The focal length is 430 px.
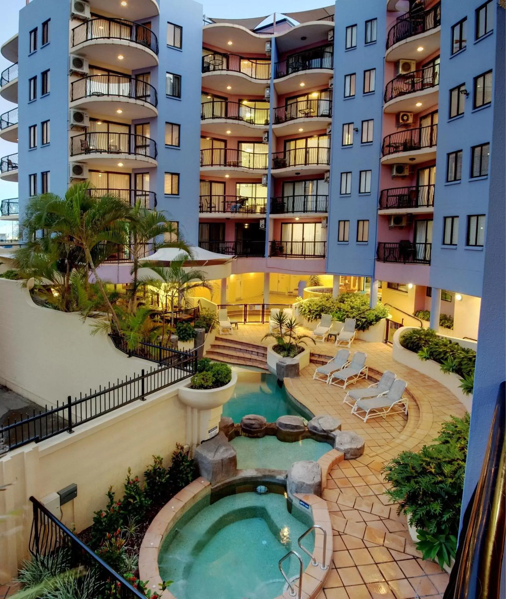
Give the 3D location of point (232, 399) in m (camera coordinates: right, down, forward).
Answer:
(-0.66, 3.17, 13.55)

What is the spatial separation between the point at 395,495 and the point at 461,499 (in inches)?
35.0

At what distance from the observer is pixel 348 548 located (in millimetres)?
6621

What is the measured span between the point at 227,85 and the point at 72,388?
20.0m

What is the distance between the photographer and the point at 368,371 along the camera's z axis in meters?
15.1

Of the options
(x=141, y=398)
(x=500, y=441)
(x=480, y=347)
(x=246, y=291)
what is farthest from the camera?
(x=246, y=291)

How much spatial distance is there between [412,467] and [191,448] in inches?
178

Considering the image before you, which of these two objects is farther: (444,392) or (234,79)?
(234,79)

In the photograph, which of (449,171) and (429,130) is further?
(429,130)

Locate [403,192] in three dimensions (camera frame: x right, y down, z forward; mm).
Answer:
(7395, -5246, 21016)

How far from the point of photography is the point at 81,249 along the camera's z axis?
42.7 ft

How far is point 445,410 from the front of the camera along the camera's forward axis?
11469 mm

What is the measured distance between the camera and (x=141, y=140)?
2294 centimetres

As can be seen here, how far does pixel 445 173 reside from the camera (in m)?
16.6

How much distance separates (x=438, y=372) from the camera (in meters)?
13.6

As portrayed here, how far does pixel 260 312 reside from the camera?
23594 millimetres

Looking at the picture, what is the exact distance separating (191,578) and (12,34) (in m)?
31.1

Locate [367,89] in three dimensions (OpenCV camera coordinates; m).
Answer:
(5.85, -10.77, 21.86)

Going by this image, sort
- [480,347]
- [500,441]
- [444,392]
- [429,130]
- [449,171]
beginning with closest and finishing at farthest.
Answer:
[500,441] → [480,347] → [444,392] → [449,171] → [429,130]

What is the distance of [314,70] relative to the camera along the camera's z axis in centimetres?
2302

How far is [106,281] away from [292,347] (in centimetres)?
692

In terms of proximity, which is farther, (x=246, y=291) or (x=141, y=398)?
(x=246, y=291)

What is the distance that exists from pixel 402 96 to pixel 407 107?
39.0 inches
